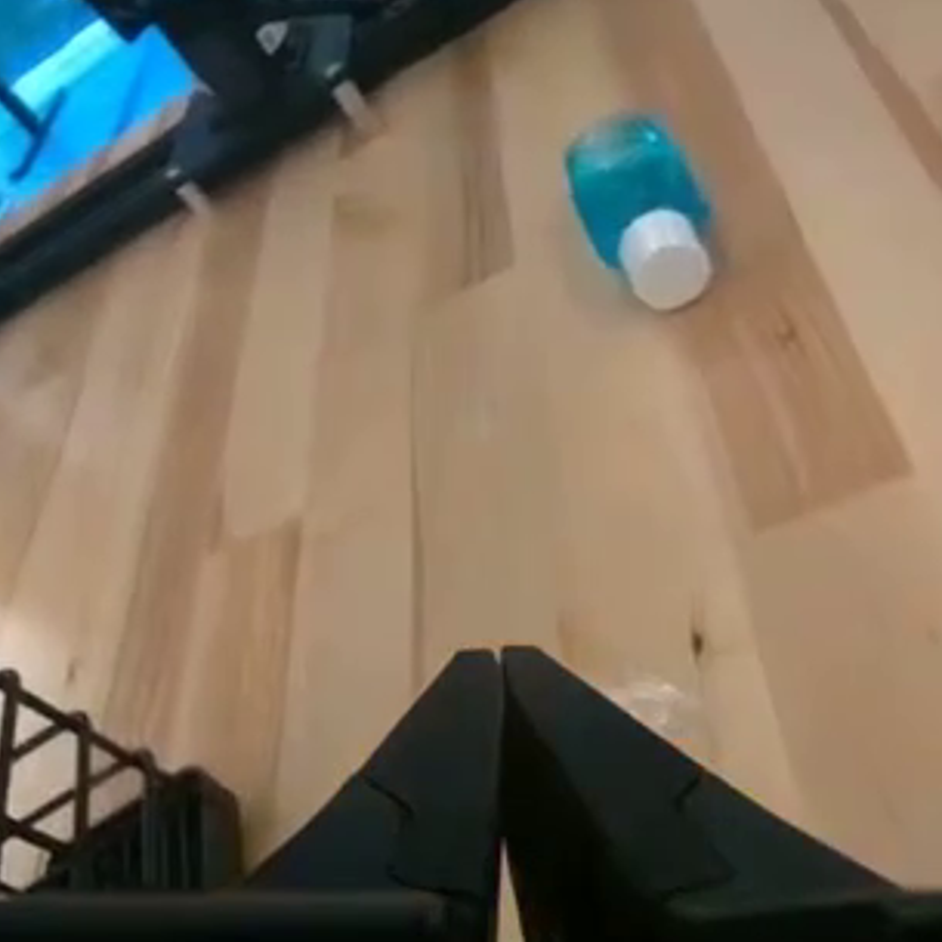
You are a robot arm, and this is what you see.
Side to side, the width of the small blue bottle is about 1.5 inches.
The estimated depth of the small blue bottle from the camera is 12.2 inches.
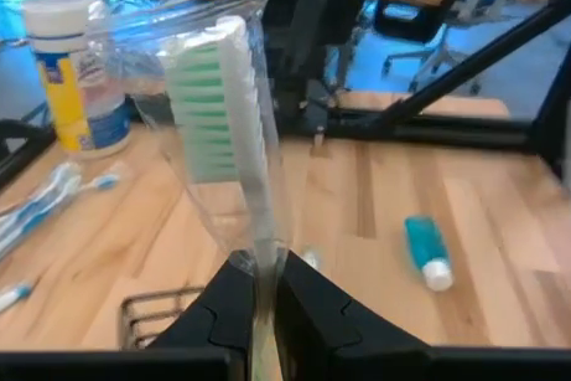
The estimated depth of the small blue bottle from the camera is 16.4 inches.
